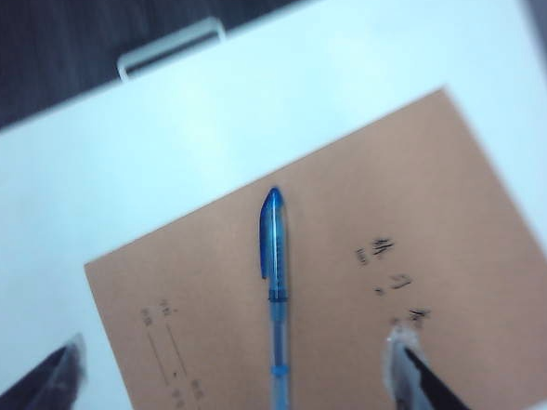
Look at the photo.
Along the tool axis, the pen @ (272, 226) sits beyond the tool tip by 14 cm.
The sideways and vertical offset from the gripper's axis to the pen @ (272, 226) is 1 cm to the right and 7 cm down.
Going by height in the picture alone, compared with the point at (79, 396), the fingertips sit higher.
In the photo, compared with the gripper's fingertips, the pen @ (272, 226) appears higher.
